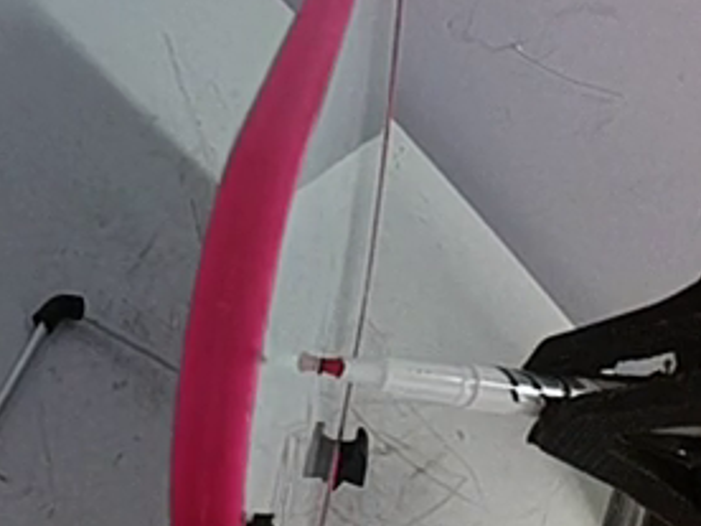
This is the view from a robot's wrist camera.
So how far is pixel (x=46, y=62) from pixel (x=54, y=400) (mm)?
217 mm

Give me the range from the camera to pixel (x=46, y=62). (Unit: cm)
46.7 cm

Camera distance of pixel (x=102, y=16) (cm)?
52.7 cm

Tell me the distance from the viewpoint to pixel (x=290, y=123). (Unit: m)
0.083 m

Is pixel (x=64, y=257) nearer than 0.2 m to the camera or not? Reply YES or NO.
NO

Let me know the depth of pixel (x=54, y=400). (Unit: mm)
347 mm

